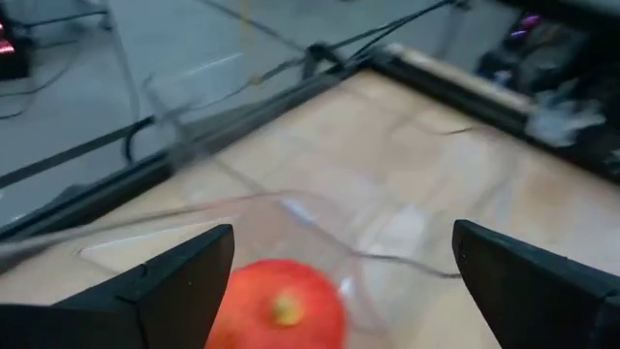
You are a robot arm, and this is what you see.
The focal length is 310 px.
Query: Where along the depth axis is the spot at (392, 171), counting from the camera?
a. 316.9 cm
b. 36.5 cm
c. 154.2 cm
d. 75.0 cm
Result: b
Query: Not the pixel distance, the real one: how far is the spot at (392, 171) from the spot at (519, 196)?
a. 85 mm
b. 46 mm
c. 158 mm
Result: c
